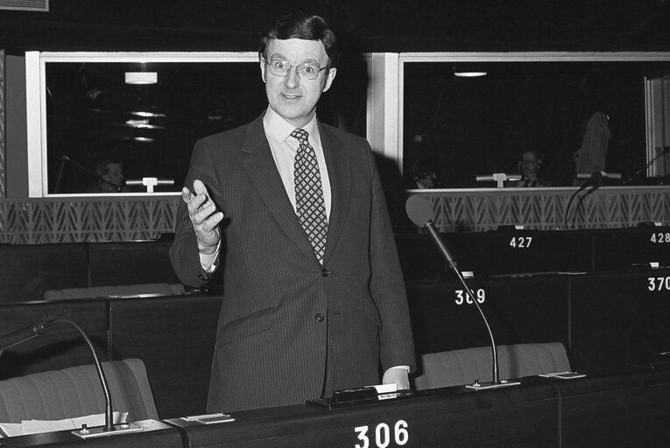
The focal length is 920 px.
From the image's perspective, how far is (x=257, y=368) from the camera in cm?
217

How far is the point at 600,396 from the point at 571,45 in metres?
6.53

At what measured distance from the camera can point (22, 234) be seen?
7.11 m

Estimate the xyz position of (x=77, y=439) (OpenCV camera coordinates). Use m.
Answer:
(-0.40, 0.34, 1.44)

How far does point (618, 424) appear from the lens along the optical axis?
1989 mm

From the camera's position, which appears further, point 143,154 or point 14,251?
point 143,154

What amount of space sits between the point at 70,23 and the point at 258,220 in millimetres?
5397

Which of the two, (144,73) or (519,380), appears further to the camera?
(144,73)

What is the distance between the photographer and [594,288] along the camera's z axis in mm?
3920

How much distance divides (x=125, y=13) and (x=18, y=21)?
2.58ft

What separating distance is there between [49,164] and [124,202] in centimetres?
79

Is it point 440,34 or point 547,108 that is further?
point 547,108

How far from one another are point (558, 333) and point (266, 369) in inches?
81.4

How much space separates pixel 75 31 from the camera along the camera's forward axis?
7055 millimetres

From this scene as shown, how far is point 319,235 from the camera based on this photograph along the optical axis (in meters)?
2.22

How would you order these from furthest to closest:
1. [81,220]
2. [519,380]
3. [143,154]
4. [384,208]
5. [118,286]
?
[143,154], [81,220], [118,286], [384,208], [519,380]

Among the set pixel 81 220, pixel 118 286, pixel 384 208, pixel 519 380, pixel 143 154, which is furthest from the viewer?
pixel 143 154

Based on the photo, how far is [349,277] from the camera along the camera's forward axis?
224cm

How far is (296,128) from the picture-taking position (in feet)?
7.52

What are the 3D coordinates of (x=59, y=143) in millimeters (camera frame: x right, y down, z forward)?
(-2413, -711, 8102)

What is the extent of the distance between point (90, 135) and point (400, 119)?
2.84 m

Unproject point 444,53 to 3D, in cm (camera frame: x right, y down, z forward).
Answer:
(96, -150, 812)

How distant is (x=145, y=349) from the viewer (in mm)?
3422
